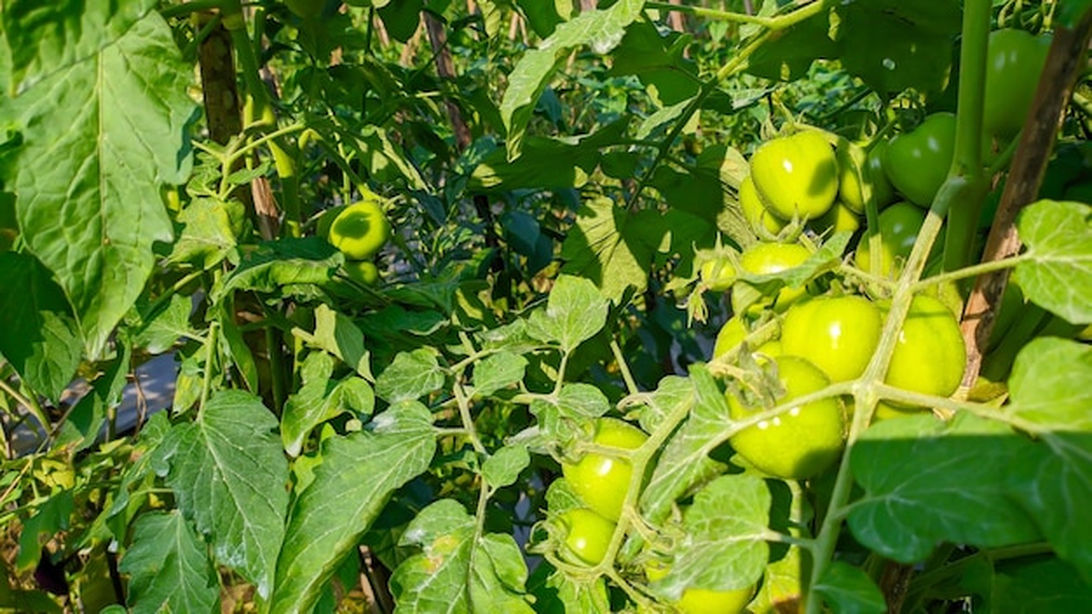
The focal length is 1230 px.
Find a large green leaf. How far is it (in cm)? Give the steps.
Position in the image: (234, 482)
Edges: (215, 395), (259, 593)
Size in pixels = √((259 − 215)² + (593 − 395)²) = 203 px
Physical size ≈ 12.6 cm
Distance = focal length × physical size / size in pixels = 1230 × 12.6 / 203 = 76.3 cm
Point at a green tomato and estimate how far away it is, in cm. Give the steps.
Position in the image: (792, 428)
Edges: (770, 473), (819, 368)
Size in pixels = √((819 − 770)² + (473 − 368)²) = 116 px
Physical size ≈ 5.7 cm
Distance = focal length × physical size / size in pixels = 1230 × 5.7 / 116 = 60.4 cm
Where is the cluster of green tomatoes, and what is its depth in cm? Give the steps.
Position in the image: (356, 236)
Edges: (353, 203), (365, 285)
Size in pixels = √((365 − 353)² + (285 − 203)²) = 83 px
Physical size ≈ 6.7 cm
Distance = focal length × physical size / size in pixels = 1230 × 6.7 / 83 = 99.3 cm
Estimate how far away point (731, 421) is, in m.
0.597
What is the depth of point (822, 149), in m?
0.751
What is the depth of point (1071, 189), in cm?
72.9
